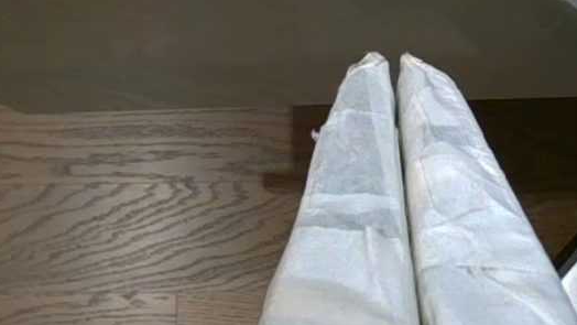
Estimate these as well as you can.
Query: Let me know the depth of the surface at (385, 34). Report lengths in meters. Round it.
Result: 0.33 m or so.
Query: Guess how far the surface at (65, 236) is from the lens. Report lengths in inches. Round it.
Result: That's 35 in.
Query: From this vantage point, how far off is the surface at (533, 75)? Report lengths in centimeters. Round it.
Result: I'd say 39 cm.
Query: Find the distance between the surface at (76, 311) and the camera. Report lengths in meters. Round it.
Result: It's about 0.86 m away.
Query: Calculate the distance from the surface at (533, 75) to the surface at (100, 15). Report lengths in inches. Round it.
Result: 9 in
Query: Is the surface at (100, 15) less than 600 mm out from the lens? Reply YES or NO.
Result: YES
